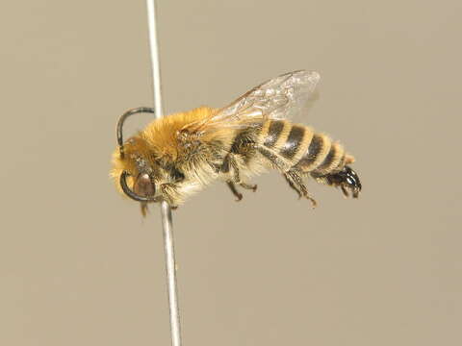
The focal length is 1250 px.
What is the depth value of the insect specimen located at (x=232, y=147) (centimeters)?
5.9 cm
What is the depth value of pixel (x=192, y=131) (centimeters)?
5.7 cm
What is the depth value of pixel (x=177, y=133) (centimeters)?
5.7 cm
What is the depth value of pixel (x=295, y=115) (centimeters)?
6.1 cm
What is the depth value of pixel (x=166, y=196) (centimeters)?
5.7 cm
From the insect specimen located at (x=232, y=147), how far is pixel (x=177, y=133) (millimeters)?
3 mm
